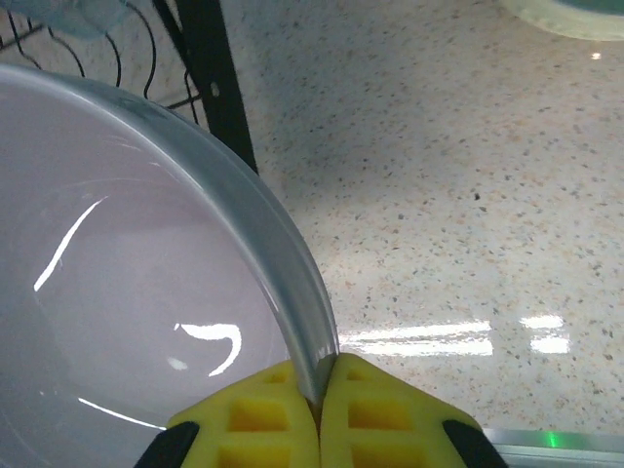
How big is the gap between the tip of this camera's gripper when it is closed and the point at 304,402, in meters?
0.02

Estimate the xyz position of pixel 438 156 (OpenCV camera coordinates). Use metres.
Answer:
(0.078, -0.051, 0.237)

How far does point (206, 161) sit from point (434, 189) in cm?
19.6

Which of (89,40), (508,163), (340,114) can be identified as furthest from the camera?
(89,40)

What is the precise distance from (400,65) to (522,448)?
0.26 m

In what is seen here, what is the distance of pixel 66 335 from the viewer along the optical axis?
0.14 meters

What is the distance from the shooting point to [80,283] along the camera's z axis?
0.458ft

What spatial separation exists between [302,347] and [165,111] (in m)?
0.06

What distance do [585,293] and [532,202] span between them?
0.207ft

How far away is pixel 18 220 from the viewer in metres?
0.12

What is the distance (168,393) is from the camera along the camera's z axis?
14.7 centimetres

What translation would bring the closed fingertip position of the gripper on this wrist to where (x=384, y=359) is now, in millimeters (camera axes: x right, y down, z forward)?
(50, 53, 181)

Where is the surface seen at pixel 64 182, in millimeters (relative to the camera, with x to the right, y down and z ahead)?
(-78, -17, 119)

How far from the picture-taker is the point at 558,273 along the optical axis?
8.96 inches

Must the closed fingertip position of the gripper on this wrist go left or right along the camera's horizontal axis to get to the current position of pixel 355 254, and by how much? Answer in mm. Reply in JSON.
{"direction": "right", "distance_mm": 28}

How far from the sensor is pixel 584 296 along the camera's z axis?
22.5 cm

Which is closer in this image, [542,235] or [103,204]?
[103,204]

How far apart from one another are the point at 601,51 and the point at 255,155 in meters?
0.21

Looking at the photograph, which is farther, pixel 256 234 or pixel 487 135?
pixel 487 135

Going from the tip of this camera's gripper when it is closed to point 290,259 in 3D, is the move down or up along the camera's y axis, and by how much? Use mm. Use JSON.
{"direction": "up", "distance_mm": 30}

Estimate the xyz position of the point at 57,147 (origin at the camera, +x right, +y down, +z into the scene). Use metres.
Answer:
(-0.072, -0.025, 0.106)

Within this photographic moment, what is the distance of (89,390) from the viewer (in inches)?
5.81

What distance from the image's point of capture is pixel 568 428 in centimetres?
24.2

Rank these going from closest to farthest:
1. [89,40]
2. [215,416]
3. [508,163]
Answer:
[215,416], [508,163], [89,40]

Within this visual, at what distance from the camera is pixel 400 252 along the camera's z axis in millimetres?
256

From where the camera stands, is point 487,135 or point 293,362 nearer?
point 293,362

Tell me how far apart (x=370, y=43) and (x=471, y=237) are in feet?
0.45
